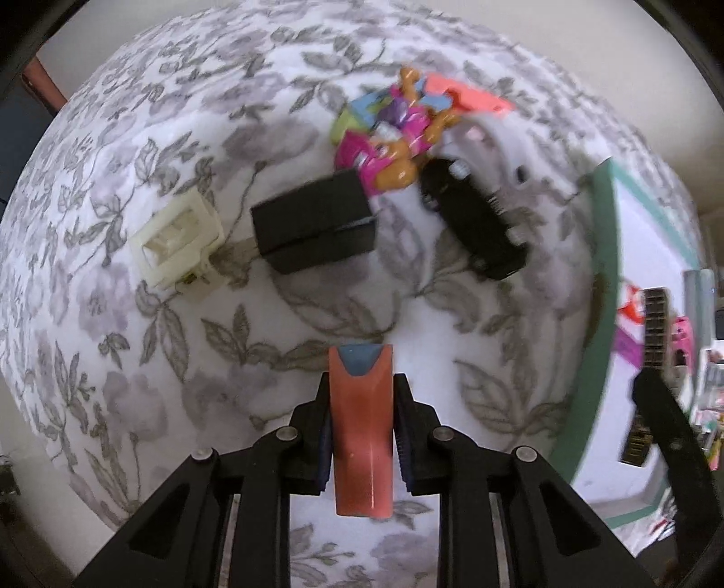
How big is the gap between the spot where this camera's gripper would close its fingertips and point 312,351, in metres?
0.029

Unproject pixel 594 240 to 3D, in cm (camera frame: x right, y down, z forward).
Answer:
(18.1, -5.4, 15.3)

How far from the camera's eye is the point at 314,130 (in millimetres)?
154

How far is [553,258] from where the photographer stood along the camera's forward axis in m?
0.149

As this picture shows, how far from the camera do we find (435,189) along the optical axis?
13.5 cm

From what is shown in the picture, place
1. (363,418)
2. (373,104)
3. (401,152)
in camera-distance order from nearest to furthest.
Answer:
(363,418) < (401,152) < (373,104)

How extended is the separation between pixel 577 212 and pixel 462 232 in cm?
11.8

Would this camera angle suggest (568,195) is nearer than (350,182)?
No

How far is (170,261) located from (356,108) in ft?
0.460

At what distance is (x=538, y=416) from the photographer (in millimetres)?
136

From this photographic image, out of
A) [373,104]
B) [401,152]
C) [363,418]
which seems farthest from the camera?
[373,104]

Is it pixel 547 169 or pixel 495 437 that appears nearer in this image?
pixel 495 437

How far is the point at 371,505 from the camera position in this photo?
3.27 inches

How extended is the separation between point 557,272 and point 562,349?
0.050 meters

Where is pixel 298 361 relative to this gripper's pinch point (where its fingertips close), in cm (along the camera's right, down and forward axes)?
(-3.1, -0.9, 0.6)

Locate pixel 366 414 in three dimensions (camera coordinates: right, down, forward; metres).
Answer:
(0.002, 0.034, 0.088)

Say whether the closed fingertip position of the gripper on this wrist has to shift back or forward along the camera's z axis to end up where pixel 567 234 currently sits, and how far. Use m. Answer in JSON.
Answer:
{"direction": "forward", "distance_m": 0.022}

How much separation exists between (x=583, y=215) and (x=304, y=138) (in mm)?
213

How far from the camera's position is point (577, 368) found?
0.462 feet

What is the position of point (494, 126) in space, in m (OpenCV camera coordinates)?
(0.070, -0.096, 0.109)

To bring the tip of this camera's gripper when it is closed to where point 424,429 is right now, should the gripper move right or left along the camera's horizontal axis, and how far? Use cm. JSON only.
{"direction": "right", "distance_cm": 2.1}

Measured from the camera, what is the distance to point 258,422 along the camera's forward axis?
0.429 ft

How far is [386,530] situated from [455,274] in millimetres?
154

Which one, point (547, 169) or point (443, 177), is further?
point (547, 169)

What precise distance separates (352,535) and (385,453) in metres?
0.090

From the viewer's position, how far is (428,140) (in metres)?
0.127

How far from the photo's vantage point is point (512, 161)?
0.112 m
